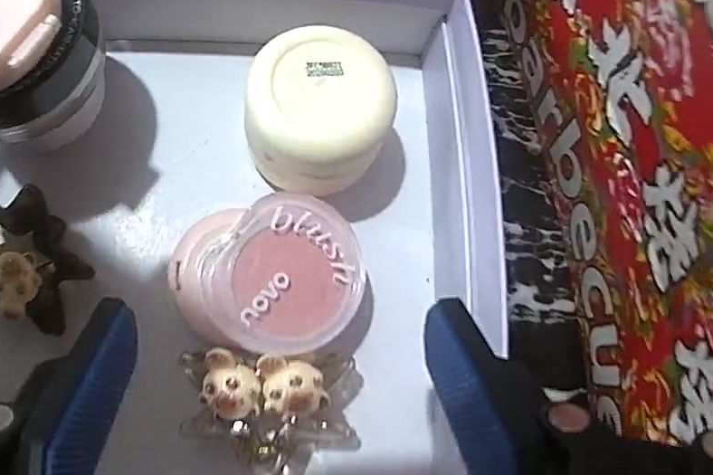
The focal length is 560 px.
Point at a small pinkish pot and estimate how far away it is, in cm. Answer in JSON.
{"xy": [271, 276], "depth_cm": 17.9}
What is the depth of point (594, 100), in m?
0.174
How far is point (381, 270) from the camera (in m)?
0.212
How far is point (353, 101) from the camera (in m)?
0.183
